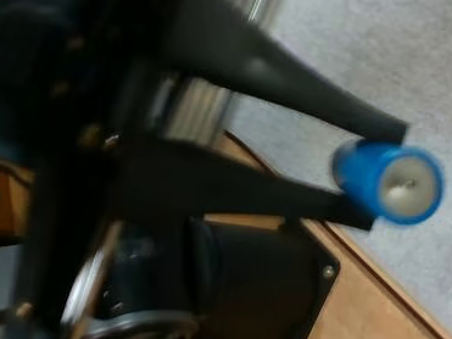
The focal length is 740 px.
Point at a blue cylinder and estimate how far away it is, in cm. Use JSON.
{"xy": [395, 182], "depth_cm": 16.5}
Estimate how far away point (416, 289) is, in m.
0.455
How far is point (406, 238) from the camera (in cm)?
46.8
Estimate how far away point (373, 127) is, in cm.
20.1
